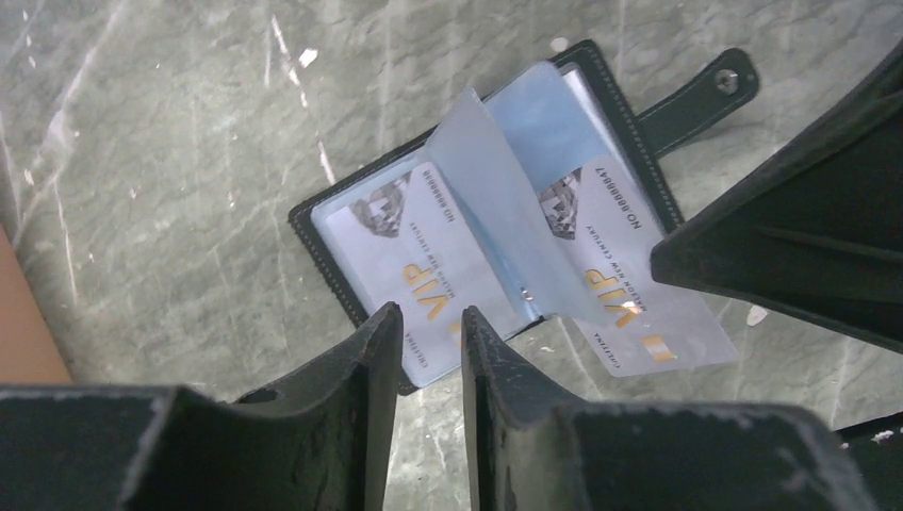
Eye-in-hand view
As a diptych made by cutting this image in two, which panel omits the part of the black card holder @ (653,132), left or right?
Left

Would tapping the black card holder @ (653,132) from the right move it closer to the middle of the image?
Yes

